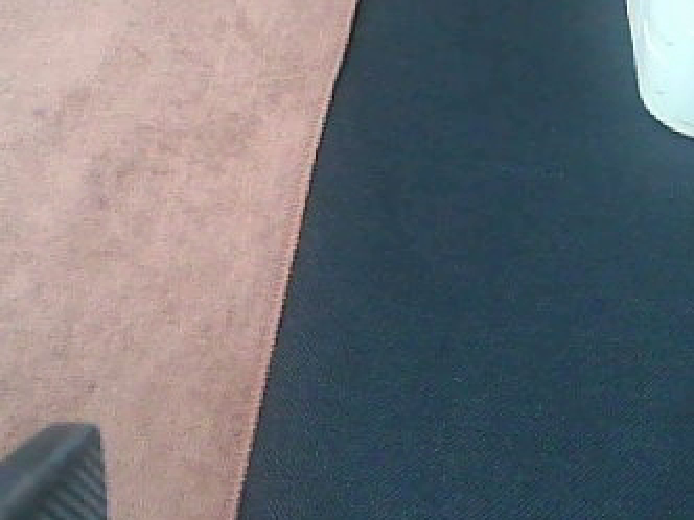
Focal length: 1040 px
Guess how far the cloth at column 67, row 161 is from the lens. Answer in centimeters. 47.8 cm
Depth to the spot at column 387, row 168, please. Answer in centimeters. 46.5 cm
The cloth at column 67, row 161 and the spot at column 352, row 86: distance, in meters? 0.135 m
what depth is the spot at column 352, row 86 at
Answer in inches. 19.5 in
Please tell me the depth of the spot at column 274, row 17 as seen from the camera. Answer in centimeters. 52.7 cm
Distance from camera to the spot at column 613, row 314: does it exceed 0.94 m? No
